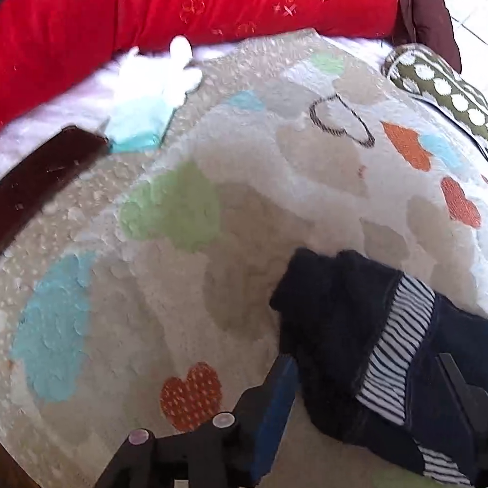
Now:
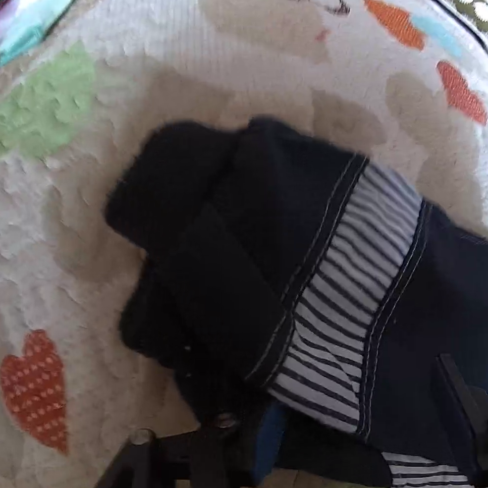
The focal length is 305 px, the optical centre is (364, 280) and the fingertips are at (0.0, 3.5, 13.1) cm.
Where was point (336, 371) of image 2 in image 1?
[390, 391]
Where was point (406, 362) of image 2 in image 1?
[431, 391]
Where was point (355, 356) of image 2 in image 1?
[401, 385]
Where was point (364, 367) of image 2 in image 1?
[406, 391]
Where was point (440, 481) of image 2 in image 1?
[455, 474]
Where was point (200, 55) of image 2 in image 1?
[287, 191]
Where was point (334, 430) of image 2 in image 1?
[392, 422]
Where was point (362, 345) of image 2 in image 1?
[404, 379]
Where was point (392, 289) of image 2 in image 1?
[420, 349]
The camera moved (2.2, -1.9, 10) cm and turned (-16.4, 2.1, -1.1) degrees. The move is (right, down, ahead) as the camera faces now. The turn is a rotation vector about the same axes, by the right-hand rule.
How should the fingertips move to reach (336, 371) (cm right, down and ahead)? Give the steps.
Same point in image 1: (390, 391)
Lens distortion: small
Without the rotation = (390, 391) rotated by (16.4, -2.1, 1.1) degrees = (376, 299)
Shift in y = 299 - 371 = -72 px
Pixels from centre = 299 - 280 = 19 px
Depth = (focal length * move down - pixels from centre * move ahead) / shift = (305 * (-1.9) - 19 * 10) / (-72) = (-579.5 - 190) / (-72) = -769.5 / (-72) = 10.7 cm
Right of the camera = (x - centre x) * depth / focal length = (336 - 364) * 10.7 / 305 = -1.0 cm
Down from the camera = (y - centre y) * depth / focal length = (371 - 280) * 10.7 / 305 = 3.2 cm
Offset = (right, down, depth) - fingertips = (-1.0, 3.2, 10.7) - (0.0, 3.5, 13.1) = (-1.0, -0.3, -2.4) cm
Between the fingers? yes
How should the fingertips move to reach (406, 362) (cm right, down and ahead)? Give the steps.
Same point in image 1: (431, 391)
Lens distortion: too large to triangulate
Depth ≈ 14.0 cm
Right of the camera ≈ 2.0 cm
Down from the camera ≈ 3.9 cm
Offset = (right, down, depth) - fingertips = (2.0, 3.9, 14.0) - (0.0, 3.5, 13.1) = (2.0, 0.4, 0.9) cm
Between the fingers? maybe
